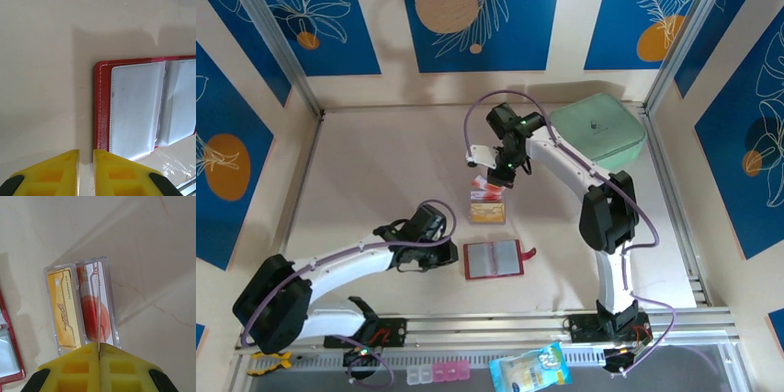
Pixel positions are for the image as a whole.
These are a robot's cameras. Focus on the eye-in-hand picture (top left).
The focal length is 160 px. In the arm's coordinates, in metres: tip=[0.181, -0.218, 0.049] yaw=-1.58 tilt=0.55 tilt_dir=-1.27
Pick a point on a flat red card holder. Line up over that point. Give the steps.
Flat red card holder: pixel (102, 110)
Spot straight below the gripper: (63, 133)
Offset right in the picture ≈ 0.030 m
Offset up in the picture ≈ 0.014 m
Picture right, in the arm's axes = (cos(yaw), sin(yaw)) = (cos(-1.58), sin(-1.58)) = (-0.009, -1.000)
Picture up, in the arm's axes = (-sin(yaw), cos(yaw)) = (1.000, -0.009)
Move = offset right × picture right + offset up × picture up = 0.030 × (-0.009, -1.000) + 0.014 × (1.000, -0.009) = (0.014, -0.030) m
New position = tip + move = (0.181, -0.218) + (0.014, -0.030) = (0.195, -0.248) m
Length of the move = √(0.014² + (-0.030)²) = 0.033 m
Lined up already (within 0.02 m)? 0.033 ≥ 0.02, so no
